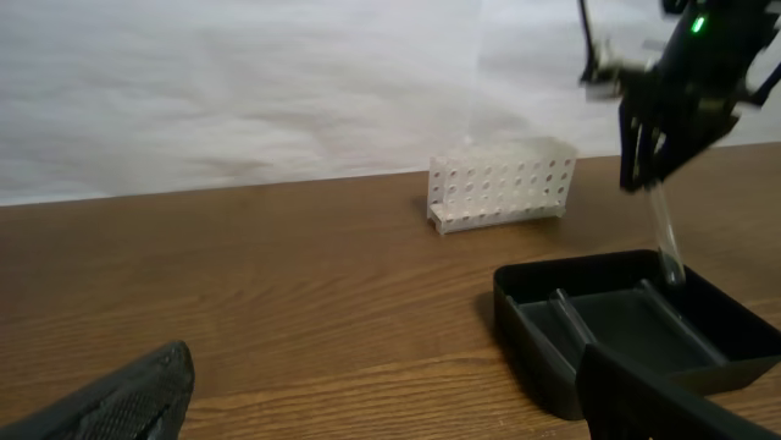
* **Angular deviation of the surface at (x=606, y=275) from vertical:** 9°
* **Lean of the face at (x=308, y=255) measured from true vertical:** 90°
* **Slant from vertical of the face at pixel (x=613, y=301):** 88°
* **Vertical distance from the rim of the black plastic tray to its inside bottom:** 3.8 centimeters
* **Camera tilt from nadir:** 61°
